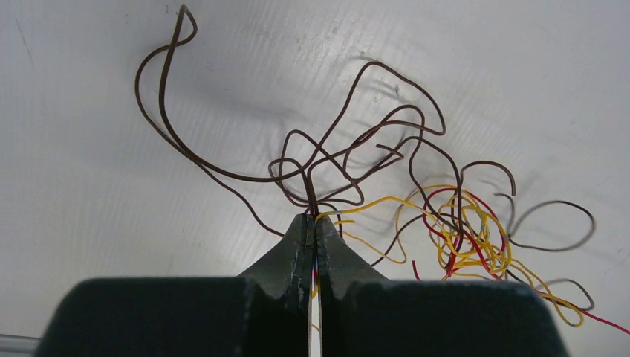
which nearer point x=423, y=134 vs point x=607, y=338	point x=423, y=134
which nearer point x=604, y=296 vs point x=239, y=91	point x=239, y=91
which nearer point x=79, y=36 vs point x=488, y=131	point x=79, y=36
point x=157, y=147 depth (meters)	0.196
